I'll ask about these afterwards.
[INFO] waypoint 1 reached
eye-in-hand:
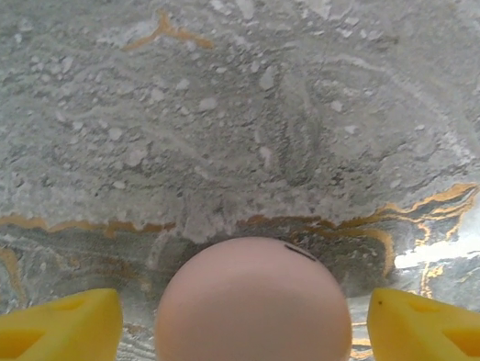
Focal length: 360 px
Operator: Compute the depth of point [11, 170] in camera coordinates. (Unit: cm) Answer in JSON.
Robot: {"answer_cm": 9.3}
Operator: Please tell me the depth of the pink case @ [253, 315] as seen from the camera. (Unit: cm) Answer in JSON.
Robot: {"answer_cm": 8.2}
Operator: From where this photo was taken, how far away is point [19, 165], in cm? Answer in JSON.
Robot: {"answer_cm": 9.3}
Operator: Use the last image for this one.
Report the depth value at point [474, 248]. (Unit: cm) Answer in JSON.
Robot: {"answer_cm": 9.9}
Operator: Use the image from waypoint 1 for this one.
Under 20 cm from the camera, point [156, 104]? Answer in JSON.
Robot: {"answer": true}
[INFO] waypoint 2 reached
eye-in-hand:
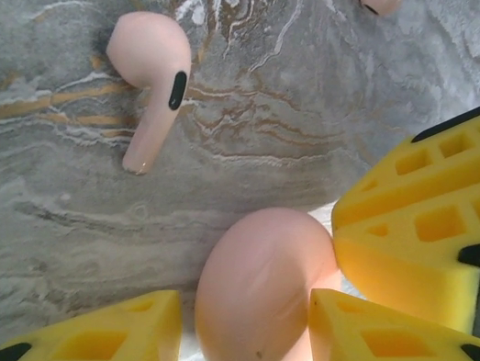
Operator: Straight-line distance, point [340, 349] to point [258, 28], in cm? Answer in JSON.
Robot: {"answer_cm": 8.1}
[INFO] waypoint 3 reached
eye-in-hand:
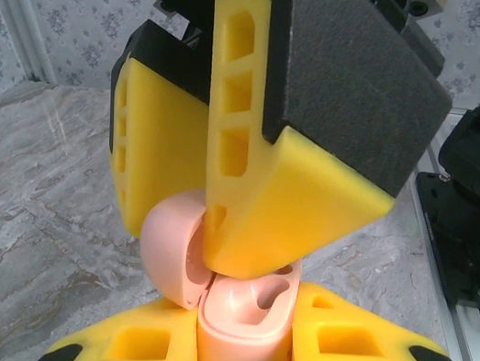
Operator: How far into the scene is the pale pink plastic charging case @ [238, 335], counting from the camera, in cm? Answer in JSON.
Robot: {"answer_cm": 6.8}
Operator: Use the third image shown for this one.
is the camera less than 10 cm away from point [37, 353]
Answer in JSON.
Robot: {"answer": false}
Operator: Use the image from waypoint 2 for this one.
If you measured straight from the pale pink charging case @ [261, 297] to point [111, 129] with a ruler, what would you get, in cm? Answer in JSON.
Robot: {"answer_cm": 5.1}
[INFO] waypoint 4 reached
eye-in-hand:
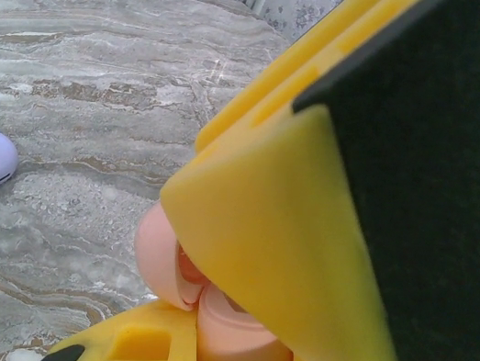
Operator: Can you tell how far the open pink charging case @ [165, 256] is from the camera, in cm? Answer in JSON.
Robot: {"answer_cm": 6.9}
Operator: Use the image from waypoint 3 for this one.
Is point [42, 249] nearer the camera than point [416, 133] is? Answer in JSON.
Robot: {"answer": false}
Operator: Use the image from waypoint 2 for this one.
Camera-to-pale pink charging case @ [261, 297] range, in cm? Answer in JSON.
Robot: {"answer_cm": 8.6}
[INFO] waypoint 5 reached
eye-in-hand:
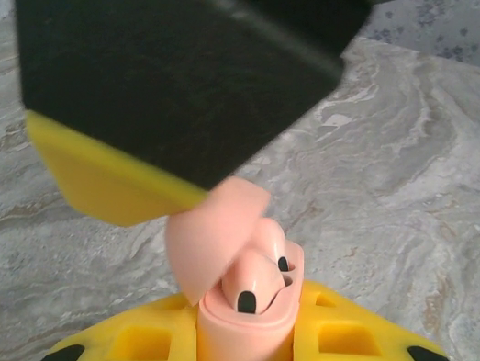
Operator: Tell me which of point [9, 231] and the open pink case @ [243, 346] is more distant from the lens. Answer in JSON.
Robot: {"answer": "point [9, 231]"}
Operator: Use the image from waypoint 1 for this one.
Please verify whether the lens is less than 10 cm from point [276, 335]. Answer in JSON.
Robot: {"answer": true}
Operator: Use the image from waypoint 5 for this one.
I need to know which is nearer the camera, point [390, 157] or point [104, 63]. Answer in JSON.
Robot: {"answer": "point [104, 63]"}
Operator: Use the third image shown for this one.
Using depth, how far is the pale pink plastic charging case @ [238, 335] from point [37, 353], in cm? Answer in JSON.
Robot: {"answer_cm": 32.8}
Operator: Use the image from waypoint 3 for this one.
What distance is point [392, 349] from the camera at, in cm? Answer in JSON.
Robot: {"answer_cm": 6.1}
